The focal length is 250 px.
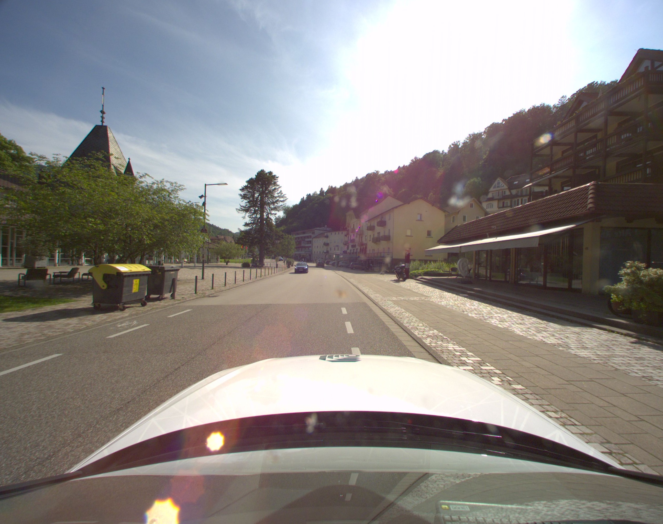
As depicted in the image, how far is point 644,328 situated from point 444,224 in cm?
4877

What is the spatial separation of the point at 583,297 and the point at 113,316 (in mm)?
16085

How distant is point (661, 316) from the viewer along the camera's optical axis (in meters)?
5.25

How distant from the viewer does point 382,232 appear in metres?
54.5

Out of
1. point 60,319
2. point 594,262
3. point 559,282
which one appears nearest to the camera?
point 60,319

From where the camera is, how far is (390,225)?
50.2 metres

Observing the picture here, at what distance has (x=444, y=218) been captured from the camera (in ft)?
166

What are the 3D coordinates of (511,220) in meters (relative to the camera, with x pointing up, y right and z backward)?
(2.14, 9.47, -13.38)

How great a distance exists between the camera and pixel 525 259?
561 inches

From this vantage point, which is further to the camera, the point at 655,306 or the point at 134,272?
the point at 134,272

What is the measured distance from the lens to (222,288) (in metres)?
14.7

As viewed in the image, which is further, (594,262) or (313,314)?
(594,262)

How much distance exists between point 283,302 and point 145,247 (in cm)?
948

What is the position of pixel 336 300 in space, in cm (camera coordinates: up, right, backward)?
(-158, 1, -989)

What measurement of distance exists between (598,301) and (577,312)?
3.20 m

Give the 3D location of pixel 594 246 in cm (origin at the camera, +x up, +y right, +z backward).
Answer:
(56, 1047, -1005)

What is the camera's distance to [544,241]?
11879 mm

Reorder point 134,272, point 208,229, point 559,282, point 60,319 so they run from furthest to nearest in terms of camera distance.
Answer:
point 208,229, point 559,282, point 134,272, point 60,319

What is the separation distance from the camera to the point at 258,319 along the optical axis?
22.1ft

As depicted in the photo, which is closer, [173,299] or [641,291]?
[641,291]

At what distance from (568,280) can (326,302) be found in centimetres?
1088

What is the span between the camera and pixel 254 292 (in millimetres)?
13058

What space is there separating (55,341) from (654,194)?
1868 cm
